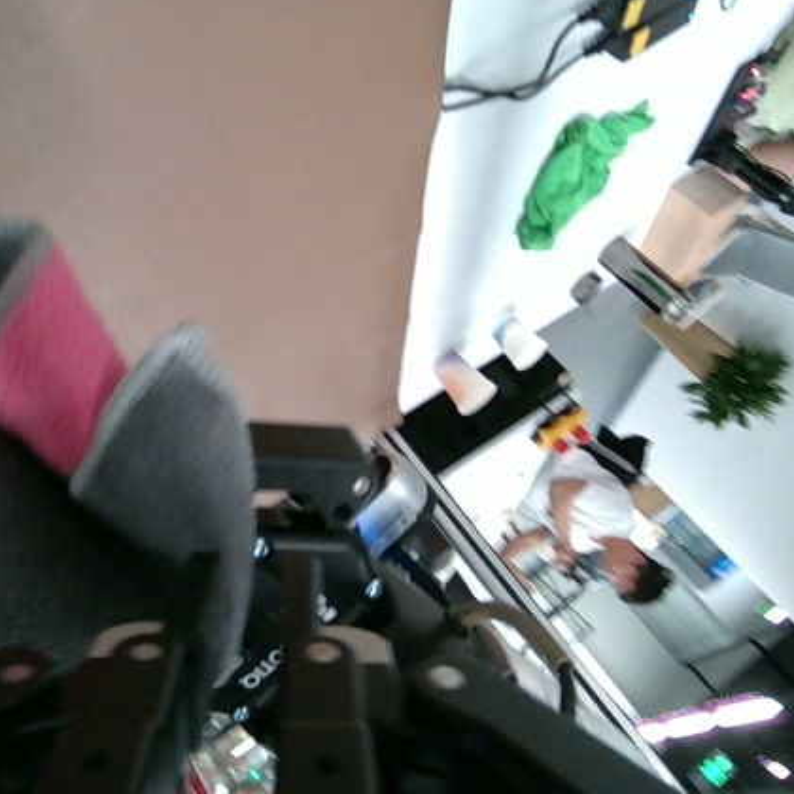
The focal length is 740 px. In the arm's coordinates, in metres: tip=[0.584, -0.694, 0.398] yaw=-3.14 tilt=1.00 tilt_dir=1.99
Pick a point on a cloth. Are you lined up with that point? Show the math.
Cloth: pixel (69, 397)
Spot straight below the gripper: (236, 595)
Offset right in the picture ≈ -0.012 m
Offset up in the picture ≈ 0.025 m
Picture right, in the arm's axes = (cos(yaw), sin(yaw)) = (cos(-3.14), sin(-3.14)) = (-1.000, -0.002)
Picture up, in the arm's axes = (-sin(yaw), cos(yaw)) = (0.002, -1.000)
Move = offset right * picture right + offset up * picture up = -0.012 * (-1.000, -0.002) + 0.025 * (0.002, -1.000) = (0.012, -0.025) m
Target = tip + move = (0.584, -0.694) + (0.012, -0.025) = (0.596, -0.719) m
Distance to move = sqrt(0.012^2 + (-0.025)^2) = 0.028 m
Lined up (within 0.02 m)? 0.028 >= 0.02, so no
